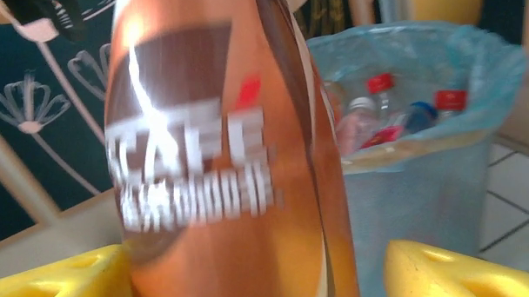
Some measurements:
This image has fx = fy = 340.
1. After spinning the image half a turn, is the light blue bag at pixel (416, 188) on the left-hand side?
yes
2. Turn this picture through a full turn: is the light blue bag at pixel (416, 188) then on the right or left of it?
right
